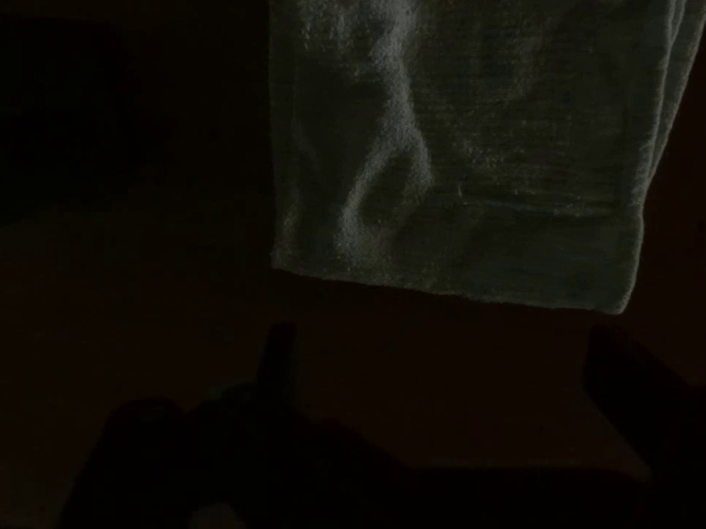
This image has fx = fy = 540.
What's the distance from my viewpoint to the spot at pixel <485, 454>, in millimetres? It's roughly 381 mm from the lens.
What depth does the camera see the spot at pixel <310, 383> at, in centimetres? Its depth is about 37.0 cm.
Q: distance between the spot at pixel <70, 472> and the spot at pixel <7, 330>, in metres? About 0.130 m apart.
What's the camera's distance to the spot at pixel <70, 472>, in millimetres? Depth: 422 mm.
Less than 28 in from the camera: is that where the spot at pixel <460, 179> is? Yes.
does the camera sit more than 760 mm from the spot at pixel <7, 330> No.
